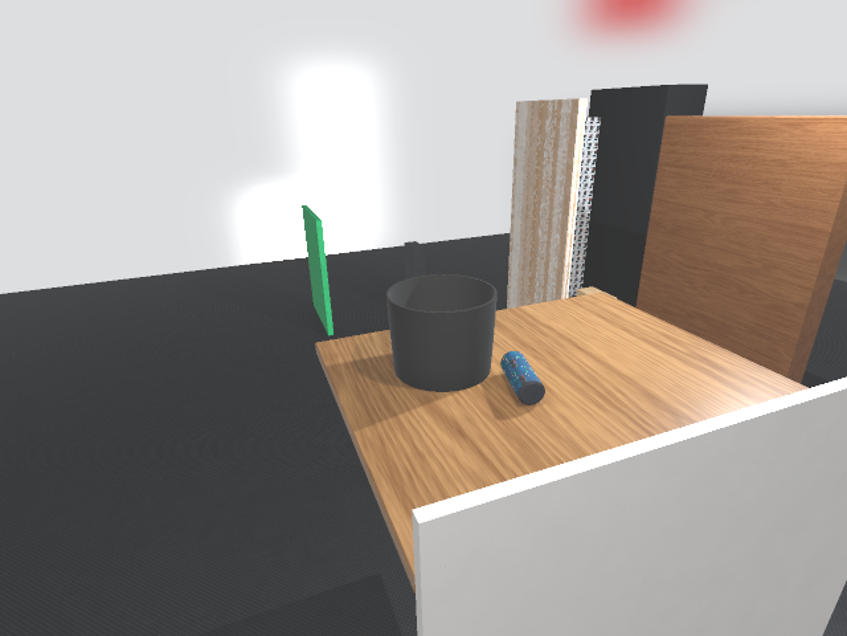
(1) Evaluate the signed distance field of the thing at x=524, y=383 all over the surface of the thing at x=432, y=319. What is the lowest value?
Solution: 2.0 centimeters.
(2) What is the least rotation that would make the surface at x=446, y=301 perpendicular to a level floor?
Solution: 2 degrees.
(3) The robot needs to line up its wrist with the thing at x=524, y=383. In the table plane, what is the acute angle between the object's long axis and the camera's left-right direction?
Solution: 83 degrees.
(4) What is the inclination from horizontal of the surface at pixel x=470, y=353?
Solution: 87 degrees.
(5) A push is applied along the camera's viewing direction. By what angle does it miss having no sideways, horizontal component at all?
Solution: 67 degrees.
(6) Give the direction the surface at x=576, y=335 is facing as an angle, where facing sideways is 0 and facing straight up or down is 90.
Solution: 90 degrees.
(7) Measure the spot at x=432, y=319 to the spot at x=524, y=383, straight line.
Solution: 21.0 centimeters.
